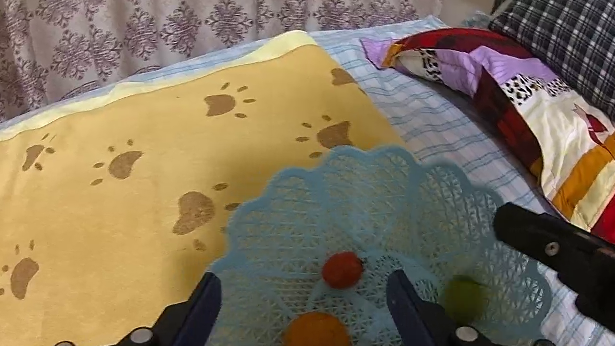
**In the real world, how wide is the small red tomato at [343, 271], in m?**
0.027m

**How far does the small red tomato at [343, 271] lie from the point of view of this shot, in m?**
0.191m

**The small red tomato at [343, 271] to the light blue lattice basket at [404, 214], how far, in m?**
0.065m

